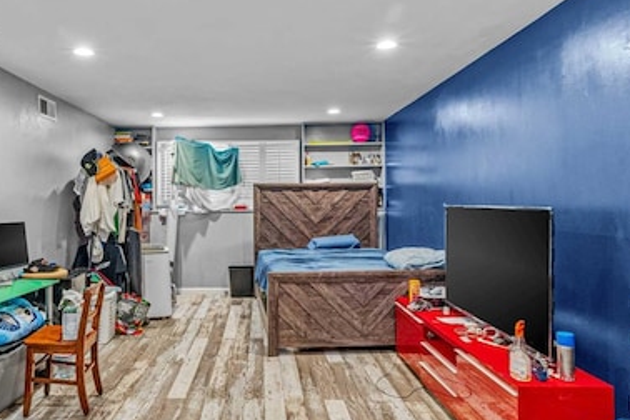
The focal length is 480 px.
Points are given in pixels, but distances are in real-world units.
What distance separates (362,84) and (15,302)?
3554 mm

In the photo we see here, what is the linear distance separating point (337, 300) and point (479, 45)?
2.34m

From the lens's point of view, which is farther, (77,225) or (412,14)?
(77,225)

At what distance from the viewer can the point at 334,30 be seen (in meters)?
3.14

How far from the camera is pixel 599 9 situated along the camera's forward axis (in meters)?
2.55

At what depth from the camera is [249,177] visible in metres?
7.11

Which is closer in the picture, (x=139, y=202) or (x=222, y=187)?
(x=139, y=202)

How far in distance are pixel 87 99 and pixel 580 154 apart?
447cm

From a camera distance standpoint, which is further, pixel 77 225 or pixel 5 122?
pixel 77 225

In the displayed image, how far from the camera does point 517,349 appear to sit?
252 centimetres

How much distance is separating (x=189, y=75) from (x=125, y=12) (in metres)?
1.48

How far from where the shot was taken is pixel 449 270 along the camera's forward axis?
361cm

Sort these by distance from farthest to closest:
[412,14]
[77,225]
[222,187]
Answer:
[222,187], [77,225], [412,14]

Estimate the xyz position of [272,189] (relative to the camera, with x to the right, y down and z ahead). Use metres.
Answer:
(-0.61, -0.30, 6.57)

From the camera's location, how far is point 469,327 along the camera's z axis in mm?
3291

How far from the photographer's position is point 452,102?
4456 millimetres

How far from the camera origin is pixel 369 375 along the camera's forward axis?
387 cm

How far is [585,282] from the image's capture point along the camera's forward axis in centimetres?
271

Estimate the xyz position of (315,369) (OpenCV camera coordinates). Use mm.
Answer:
(-19, 1264, 3970)

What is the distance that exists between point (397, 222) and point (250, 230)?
213 centimetres

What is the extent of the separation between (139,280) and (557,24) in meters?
4.70

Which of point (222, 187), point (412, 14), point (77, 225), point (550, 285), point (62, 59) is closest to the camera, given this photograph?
point (550, 285)

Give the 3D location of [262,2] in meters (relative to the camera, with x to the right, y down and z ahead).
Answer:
(-0.30, -1.17, 2.61)
